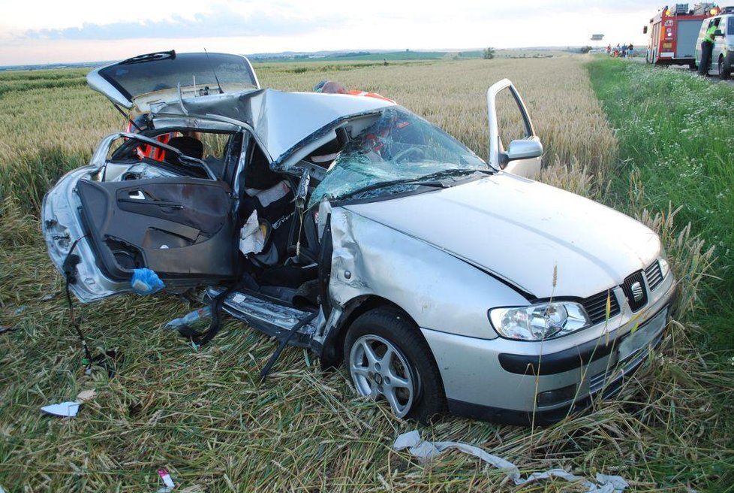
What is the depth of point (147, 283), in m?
3.029
